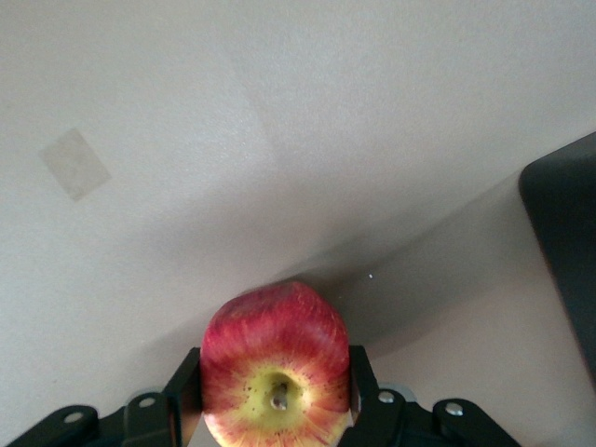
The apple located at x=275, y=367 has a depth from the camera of 13.0 cm.
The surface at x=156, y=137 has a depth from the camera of 17.7 cm.
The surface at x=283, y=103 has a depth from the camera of 17.8 cm.
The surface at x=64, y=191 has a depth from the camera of 18.0 cm.
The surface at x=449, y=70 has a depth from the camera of 17.8 cm.
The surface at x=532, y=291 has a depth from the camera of 19.9 cm.
